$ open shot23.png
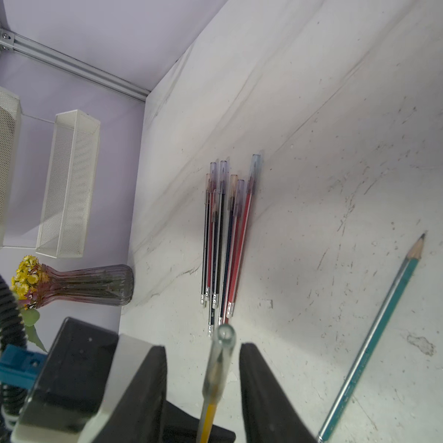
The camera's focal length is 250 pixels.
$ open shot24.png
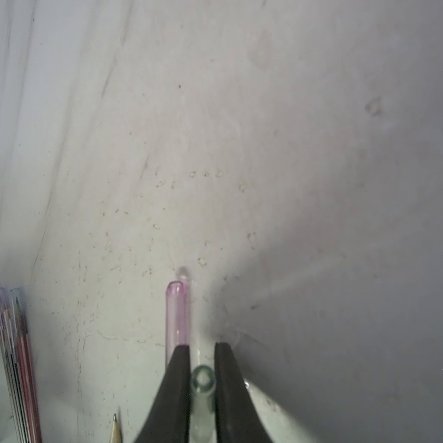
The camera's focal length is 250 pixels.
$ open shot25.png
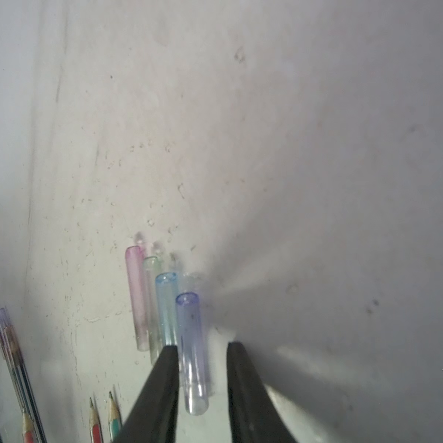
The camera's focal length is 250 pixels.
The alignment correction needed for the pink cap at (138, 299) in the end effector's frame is 31 millimetres left and 1 millimetre up.
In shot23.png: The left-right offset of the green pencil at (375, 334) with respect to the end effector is 128 millimetres right.
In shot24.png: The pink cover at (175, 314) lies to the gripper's left.
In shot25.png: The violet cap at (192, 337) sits 11 millimetres from the gripper's fingertips.
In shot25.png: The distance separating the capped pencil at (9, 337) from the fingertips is 337 millimetres.
